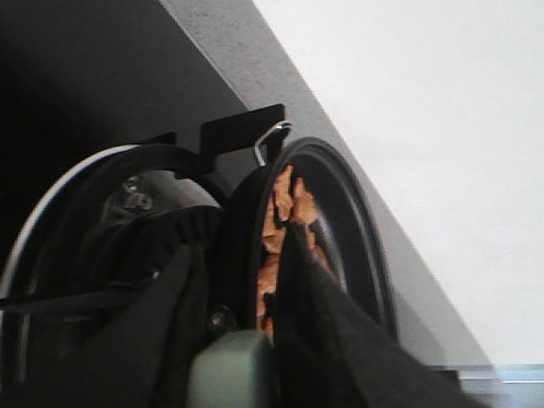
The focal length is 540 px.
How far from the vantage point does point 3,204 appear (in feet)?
0.65

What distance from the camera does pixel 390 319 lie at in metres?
0.33

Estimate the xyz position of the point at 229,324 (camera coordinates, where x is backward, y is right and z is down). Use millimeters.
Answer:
(-150, -12, 33)

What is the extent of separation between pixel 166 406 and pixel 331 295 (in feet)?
0.11

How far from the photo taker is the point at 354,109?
1.688 ft

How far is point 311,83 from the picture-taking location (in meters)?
0.49

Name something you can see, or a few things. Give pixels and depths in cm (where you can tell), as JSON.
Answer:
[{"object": "burner ring", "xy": [64, 245]}, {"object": "white wall", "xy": [447, 92], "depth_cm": 47.9}, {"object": "grey-green pan handle", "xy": [234, 387], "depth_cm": 9.4}]

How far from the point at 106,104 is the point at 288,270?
170 mm

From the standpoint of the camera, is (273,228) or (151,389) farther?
(273,228)

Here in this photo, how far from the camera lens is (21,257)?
0.19 metres

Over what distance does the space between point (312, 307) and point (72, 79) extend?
7.40 inches

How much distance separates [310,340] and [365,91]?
1.395 feet

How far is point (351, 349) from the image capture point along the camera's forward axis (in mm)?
80

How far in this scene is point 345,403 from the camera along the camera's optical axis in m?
0.07

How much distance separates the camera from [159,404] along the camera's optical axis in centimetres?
7.1

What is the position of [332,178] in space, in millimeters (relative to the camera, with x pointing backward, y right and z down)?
(-305, 34, -14)

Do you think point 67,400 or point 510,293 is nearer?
point 67,400

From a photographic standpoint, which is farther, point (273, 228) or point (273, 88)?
point (273, 88)
